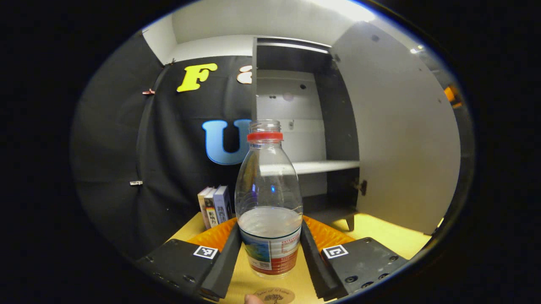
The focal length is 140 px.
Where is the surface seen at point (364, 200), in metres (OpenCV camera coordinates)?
(0.313, 0.174, 0.337)

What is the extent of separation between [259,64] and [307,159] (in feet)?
2.05

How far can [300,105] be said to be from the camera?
64.4 centimetres

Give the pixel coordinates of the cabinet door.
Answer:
(397, 139)

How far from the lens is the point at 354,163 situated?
0.37 m

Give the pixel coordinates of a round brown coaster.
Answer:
(274, 295)

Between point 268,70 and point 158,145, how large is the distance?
0.88 meters

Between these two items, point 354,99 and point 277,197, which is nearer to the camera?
point 277,197

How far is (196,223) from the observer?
0.54 m

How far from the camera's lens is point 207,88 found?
757 millimetres

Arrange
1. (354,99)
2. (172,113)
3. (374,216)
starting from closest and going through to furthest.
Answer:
(374,216) < (354,99) < (172,113)

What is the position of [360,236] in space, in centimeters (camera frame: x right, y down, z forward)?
(35.8, 37.2, 34.1)

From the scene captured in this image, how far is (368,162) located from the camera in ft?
1.11

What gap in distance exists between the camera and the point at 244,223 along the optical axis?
0.10 m

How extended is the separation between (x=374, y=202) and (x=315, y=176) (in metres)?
0.34

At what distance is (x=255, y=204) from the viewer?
0.10 m

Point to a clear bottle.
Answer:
(269, 202)

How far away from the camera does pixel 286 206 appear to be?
9.5 cm

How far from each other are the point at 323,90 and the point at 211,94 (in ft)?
2.26
